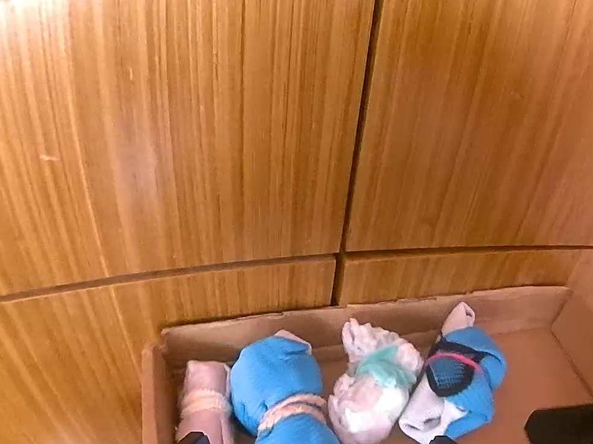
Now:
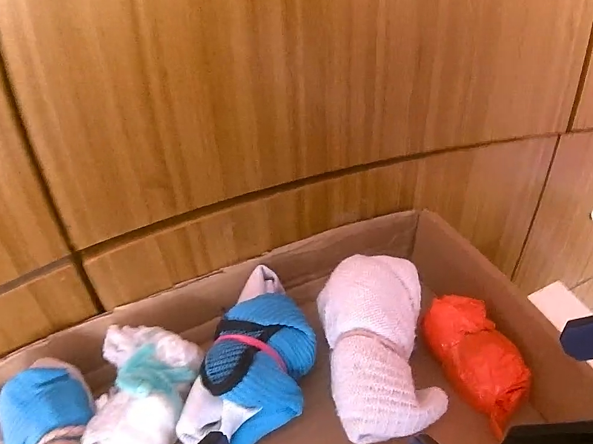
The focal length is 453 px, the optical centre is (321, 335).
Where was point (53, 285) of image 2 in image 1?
[310, 271]
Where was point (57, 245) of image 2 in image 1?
[334, 242]
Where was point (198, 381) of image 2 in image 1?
[424, 383]
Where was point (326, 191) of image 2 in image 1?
[521, 258]
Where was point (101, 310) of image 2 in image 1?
[334, 303]
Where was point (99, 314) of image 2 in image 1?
[332, 306]
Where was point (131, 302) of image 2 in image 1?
[361, 303]
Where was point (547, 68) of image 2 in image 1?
out of view
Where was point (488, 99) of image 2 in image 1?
out of view
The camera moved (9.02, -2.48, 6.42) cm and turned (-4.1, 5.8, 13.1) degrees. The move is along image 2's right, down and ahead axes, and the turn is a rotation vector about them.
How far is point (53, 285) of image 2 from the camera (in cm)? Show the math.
Same point in image 1: (310, 271)
Lens distortion: too large to triangulate
Depth by eye ≈ 19.6 cm
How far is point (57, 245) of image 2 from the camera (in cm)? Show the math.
Same point in image 1: (334, 242)
Lens distortion: too large to triangulate
Depth by eye ≈ 18.1 cm
